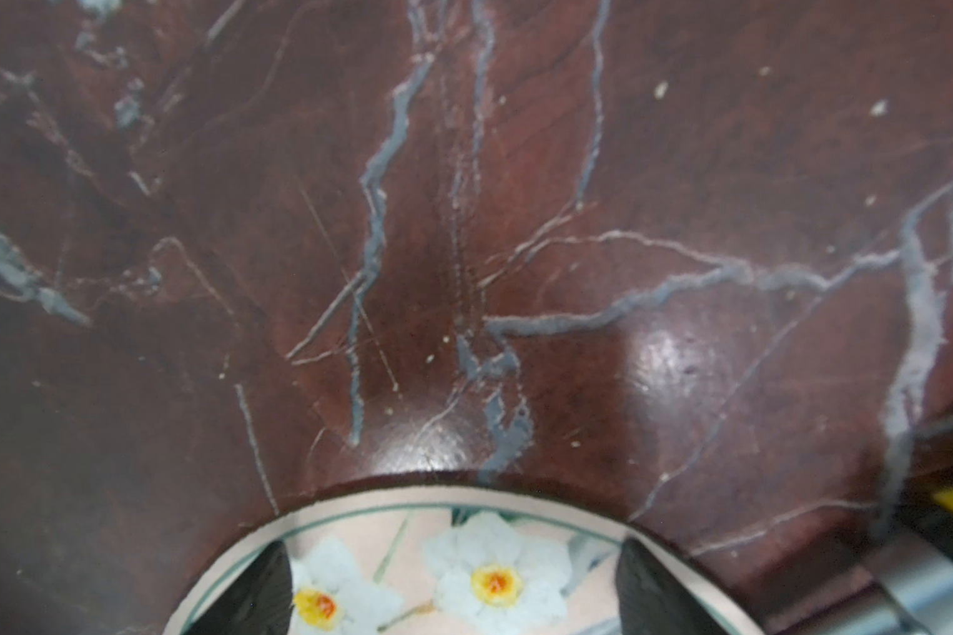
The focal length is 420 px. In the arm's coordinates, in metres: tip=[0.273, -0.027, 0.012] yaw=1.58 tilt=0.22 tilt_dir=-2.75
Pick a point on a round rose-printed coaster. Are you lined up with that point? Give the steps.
Round rose-printed coaster: pixel (458, 600)
Where the gripper would land: (453, 550)
Error right in the image ≈ 0.002 m
Error up in the image ≈ -0.014 m
Image right, in the arm's axes = (cos(yaw), sin(yaw)) = (cos(1.58), sin(1.58)) = (-0.009, 1.000)
Image up, in the arm's axes = (-sin(yaw), cos(yaw)) = (-1.000, -0.009)
Move = error right × image right + error up × image up = 0.002 × (-0.009, 1.000) + (-0.014) × (-1.000, -0.009) = (0.014, 0.002) m
Target = tip + move = (0.273, -0.027) + (0.014, 0.002) = (0.287, -0.025) m
Length of the move = √(0.014² + 0.002²) = 0.014 m
Lined up (within 0.02 m)? 0.014 < 0.02, so yes
